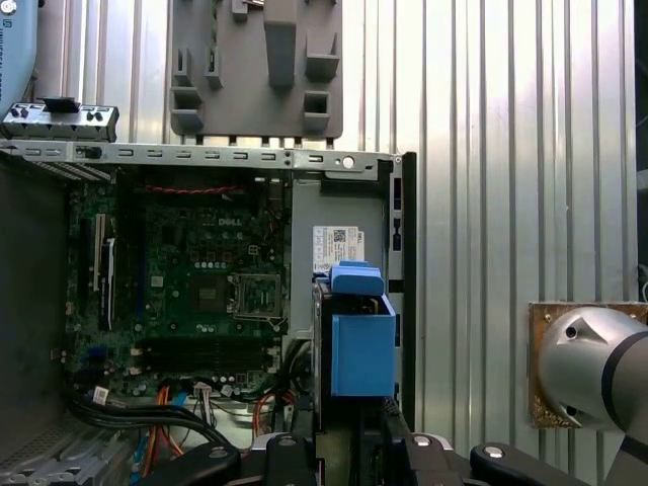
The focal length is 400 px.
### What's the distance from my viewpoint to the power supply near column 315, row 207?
~33.4 centimeters

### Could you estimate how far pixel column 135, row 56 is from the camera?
~47.7 centimeters

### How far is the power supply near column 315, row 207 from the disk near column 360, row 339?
~21.8 centimeters

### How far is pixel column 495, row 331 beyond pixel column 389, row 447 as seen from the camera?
~38.6 centimeters

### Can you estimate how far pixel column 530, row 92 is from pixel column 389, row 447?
~54.1 centimeters

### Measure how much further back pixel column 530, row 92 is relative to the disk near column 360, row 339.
~39.5 centimeters

